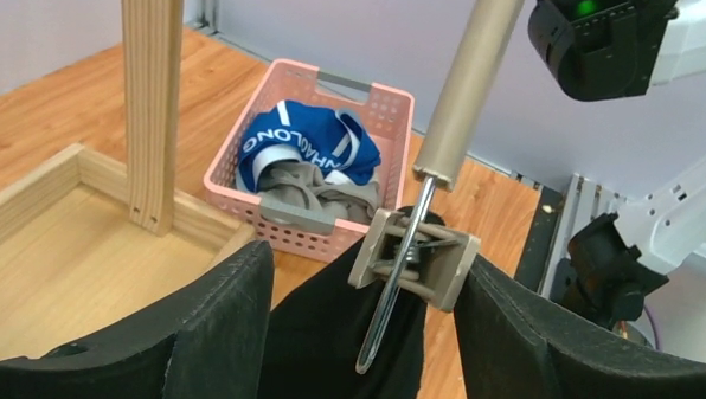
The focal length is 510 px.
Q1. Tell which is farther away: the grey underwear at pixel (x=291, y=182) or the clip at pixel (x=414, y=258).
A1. It would be the grey underwear.

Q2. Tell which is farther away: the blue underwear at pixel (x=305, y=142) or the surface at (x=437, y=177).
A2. It would be the blue underwear at pixel (x=305, y=142).

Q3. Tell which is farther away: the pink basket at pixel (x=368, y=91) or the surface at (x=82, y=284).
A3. It would be the pink basket at pixel (x=368, y=91).

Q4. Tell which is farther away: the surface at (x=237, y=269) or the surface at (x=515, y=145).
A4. It would be the surface at (x=515, y=145).

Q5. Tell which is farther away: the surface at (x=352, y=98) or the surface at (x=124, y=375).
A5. It would be the surface at (x=352, y=98).

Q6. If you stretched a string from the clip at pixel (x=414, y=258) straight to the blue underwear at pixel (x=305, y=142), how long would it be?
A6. Straight line: 0.508 m.

